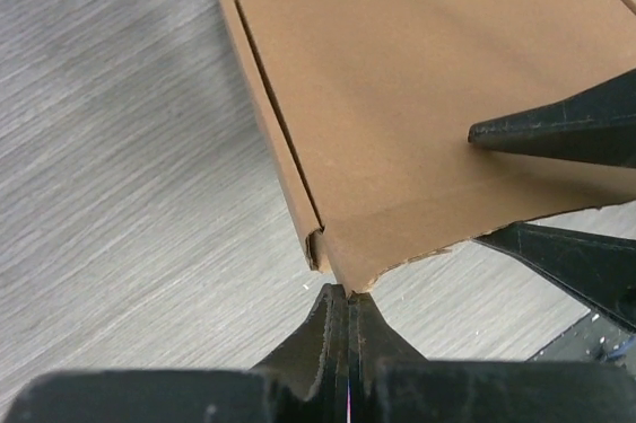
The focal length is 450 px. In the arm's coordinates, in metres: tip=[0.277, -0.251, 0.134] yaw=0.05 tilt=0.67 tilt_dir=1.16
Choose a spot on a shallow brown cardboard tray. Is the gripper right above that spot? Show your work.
Shallow brown cardboard tray: pixel (372, 69)
Spot straight below the gripper: (280, 216)
Offset right in the picture ≈ 0.029 m
Offset up in the picture ≈ 0.076 m
Picture right, in the arm's axes = (cos(yaw), sin(yaw)) = (cos(0.05), sin(0.05)) = (0.999, 0.050)
Picture up, in the arm's axes = (-sin(yaw), cos(yaw)) = (-0.050, 0.999)
Move = offset right × picture right + offset up × picture up = 0.029 × (0.999, 0.050) + 0.076 × (-0.050, 0.999) = (0.025, 0.077) m
New position = tip + move = (0.277, -0.251) + (0.025, 0.077) = (0.302, -0.174) m
Distance to move = √(0.025² + 0.077²) = 0.081 m
Lined up (within 0.02 m)? 0.081 ≥ 0.02, so no
